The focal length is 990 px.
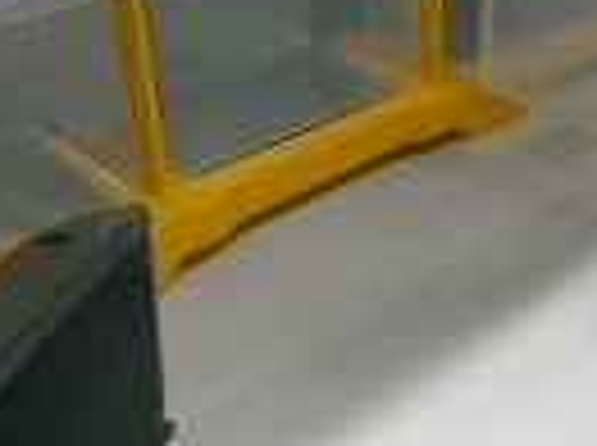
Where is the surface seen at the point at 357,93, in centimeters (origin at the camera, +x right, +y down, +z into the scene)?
(2.2, -4.6, 35.1)

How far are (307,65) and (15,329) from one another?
262 millimetres

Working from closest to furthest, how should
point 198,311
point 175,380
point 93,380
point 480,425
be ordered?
point 93,380, point 480,425, point 175,380, point 198,311

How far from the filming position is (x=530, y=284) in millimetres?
297

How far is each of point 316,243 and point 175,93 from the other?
6.6 cm

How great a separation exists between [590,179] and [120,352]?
0.284m

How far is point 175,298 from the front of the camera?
303 millimetres

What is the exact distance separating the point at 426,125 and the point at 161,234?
113 millimetres

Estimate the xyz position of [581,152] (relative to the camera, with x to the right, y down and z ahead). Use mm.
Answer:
(108, -27, 368)

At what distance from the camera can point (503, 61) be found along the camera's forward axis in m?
0.338

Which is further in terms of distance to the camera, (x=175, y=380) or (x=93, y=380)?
(x=175, y=380)

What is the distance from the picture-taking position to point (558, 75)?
321 millimetres

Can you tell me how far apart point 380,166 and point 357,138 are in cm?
2.7

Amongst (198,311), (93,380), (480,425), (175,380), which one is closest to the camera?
(93,380)

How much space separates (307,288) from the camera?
0.994 feet

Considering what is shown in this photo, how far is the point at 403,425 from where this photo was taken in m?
0.249

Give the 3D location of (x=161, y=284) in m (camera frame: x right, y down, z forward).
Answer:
(-0.039, 0.018, 0.304)

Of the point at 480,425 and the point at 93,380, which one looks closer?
the point at 93,380

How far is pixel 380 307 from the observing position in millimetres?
292

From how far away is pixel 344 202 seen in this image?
13.64 inches

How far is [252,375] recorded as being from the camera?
270 mm

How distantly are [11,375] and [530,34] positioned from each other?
10.94 inches
